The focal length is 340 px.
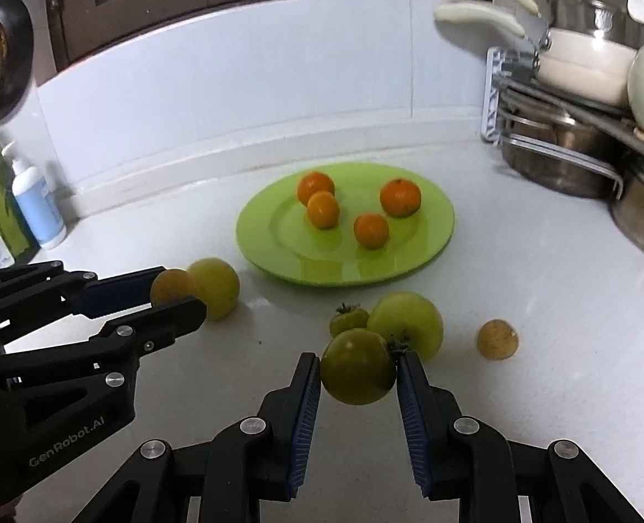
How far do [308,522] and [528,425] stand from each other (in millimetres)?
144

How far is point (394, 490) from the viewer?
0.154 m

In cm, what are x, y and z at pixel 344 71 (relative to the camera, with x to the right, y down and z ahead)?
(2.6, -27.3, 43.2)

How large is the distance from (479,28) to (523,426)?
0.532 m

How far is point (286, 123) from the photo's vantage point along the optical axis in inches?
18.55

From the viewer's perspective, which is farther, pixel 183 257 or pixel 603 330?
pixel 183 257

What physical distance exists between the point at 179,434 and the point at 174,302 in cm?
11.2

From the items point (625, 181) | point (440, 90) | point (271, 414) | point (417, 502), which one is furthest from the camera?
point (440, 90)

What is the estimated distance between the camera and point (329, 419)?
0.195m

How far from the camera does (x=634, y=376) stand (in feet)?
0.537

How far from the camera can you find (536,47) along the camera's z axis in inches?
12.93

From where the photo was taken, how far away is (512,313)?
0.770 ft

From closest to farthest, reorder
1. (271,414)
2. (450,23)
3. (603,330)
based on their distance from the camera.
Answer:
1. (271,414)
2. (603,330)
3. (450,23)

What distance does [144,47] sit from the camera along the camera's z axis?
360 mm

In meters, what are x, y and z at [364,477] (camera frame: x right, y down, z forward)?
(0.021, 0.122, 0.163)

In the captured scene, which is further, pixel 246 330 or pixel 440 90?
pixel 440 90

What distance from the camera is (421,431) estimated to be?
74 mm

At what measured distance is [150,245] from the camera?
1.239 feet

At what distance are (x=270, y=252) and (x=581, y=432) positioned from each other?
28.9cm

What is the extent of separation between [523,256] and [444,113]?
0.311 meters

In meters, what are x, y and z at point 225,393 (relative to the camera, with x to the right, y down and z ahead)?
(-0.069, 0.090, 0.217)

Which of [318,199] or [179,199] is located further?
[179,199]

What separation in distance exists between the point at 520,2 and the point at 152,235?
0.564 meters
